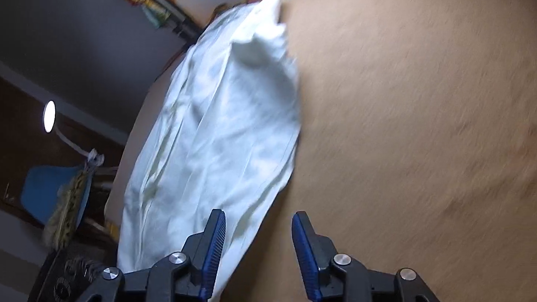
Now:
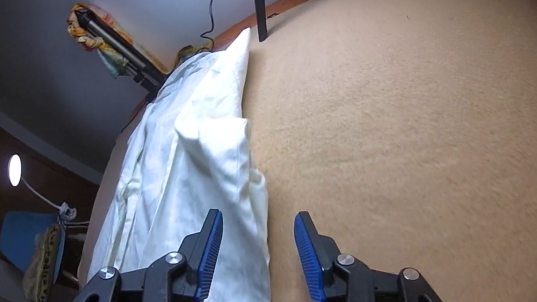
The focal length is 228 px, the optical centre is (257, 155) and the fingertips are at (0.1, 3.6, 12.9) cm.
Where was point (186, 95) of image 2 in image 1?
[228, 36]
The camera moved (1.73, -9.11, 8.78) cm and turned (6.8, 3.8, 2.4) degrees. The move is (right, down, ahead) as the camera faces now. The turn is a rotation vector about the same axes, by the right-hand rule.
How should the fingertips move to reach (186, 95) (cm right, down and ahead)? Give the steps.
In image 1: (228, 36)
Lens distortion: too large to triangulate
Depth ≈ 33.2 cm
Right of the camera ≈ -10.8 cm
Down from the camera ≈ -9.2 cm
Offset = (right, down, depth) - fingertips = (-10.8, -9.2, 33.2) - (0.1, 3.6, 12.9) = (-10.9, -12.8, 20.3) cm
Between the fingers? no
